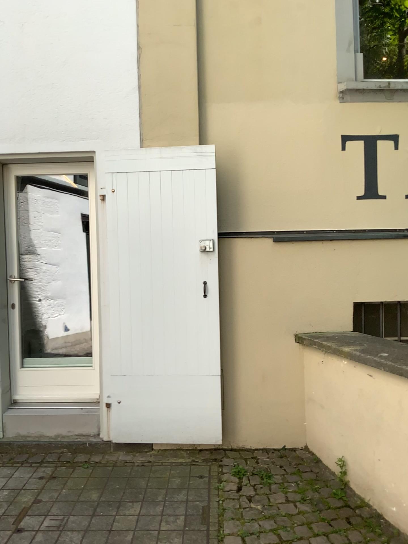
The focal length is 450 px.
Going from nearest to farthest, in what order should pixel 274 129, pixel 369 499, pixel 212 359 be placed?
1. pixel 369 499
2. pixel 212 359
3. pixel 274 129

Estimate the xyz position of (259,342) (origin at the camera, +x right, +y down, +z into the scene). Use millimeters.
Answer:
(394, 519, 3277)

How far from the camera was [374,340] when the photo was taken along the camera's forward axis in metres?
2.81

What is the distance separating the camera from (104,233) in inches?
125

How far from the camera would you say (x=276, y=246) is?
328 cm

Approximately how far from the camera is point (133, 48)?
10.5 ft

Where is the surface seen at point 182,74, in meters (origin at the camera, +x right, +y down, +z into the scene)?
(-0.16, -1.40, 3.23)

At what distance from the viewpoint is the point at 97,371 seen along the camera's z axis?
3383 mm

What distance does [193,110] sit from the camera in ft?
10.6

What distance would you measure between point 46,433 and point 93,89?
8.24ft

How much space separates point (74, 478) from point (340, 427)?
67.1 inches

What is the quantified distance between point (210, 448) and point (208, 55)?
283 cm

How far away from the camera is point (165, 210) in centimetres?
311

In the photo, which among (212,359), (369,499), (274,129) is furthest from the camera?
(274,129)

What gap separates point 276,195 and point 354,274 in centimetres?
82

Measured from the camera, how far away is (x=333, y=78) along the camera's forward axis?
3.39 metres

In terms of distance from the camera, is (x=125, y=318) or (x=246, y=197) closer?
(x=125, y=318)

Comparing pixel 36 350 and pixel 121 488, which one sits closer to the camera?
pixel 121 488

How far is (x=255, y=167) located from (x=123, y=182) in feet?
3.22

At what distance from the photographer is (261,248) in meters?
3.28

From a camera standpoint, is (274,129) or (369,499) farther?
(274,129)

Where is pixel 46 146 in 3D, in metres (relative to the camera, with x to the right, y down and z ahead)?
(-1.12, -0.88, 3.22)

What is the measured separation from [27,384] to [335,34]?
352cm
